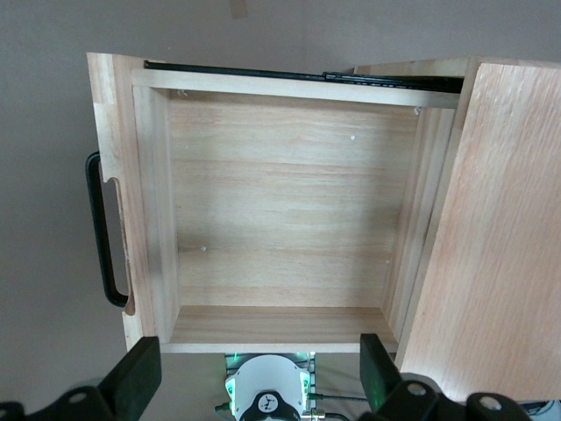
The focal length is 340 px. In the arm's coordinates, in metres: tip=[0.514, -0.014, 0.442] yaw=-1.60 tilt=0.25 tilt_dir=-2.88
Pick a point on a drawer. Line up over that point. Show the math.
Drawer: pixel (280, 202)
Spot straight below the gripper: (254, 180)
Gap right in the picture: about 0.029 m
Gap up in the picture: about -0.026 m
Picture right, in the arm's axes = (cos(yaw), sin(yaw)) = (cos(-1.60), sin(-1.60)) = (-0.029, -1.000)
Picture up, in the arm's axes = (-sin(yaw), cos(yaw)) = (1.000, -0.029)
Move = gap right * picture right + gap up * picture up = 0.029 * (-0.029, -1.000) + (-0.026) * (1.000, -0.029) = (-0.027, -0.028) m
New position = tip + move = (0.514, -0.014) + (-0.027, -0.028) = (0.487, -0.042) m
Length of the move = sqrt((-0.027)^2 + (-0.028)^2) = 0.039 m
Lined up before moving (within 0.02 m)? 0.039 >= 0.02, so no
